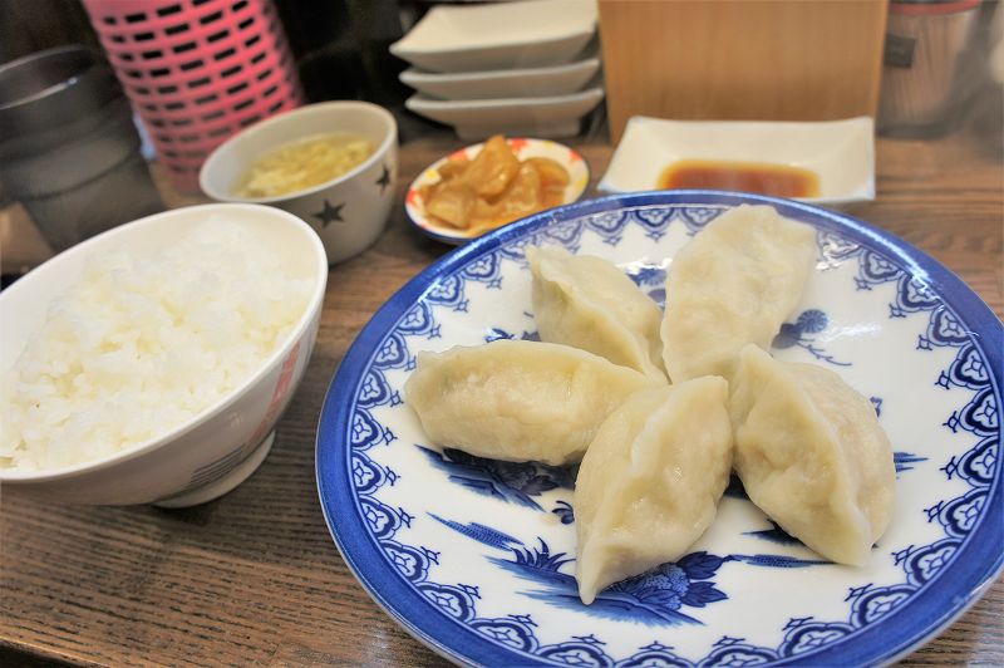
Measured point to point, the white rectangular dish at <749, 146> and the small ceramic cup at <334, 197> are 20 centimeters apart.
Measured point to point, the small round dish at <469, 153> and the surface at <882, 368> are 24 centimeters apart.
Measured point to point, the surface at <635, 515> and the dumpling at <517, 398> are 6 centimeters apart.
